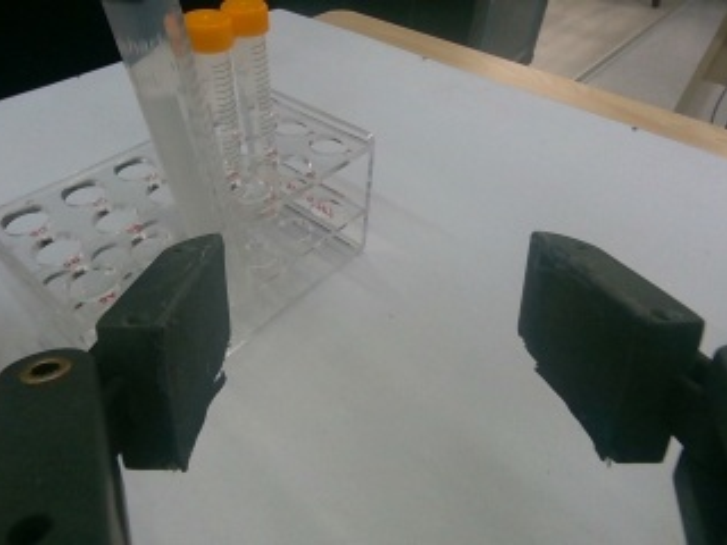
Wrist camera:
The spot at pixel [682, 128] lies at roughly 44.4 cm from the camera.
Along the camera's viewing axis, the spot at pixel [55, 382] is 6.3 cm out.
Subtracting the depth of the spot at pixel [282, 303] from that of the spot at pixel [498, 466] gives -5.1 cm.
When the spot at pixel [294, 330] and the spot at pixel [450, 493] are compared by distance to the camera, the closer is the spot at pixel [450, 493].
